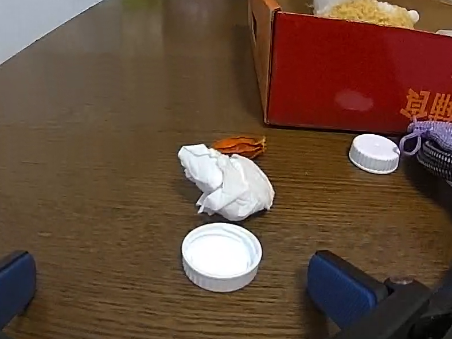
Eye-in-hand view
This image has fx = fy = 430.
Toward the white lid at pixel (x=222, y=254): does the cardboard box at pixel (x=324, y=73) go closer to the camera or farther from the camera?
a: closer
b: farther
a

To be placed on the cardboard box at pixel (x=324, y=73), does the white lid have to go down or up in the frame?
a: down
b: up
b

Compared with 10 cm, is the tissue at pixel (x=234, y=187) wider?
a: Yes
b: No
b

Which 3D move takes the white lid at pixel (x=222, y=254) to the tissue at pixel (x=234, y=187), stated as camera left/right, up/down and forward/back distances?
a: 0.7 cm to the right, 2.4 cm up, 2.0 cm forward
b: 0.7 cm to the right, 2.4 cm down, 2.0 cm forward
a

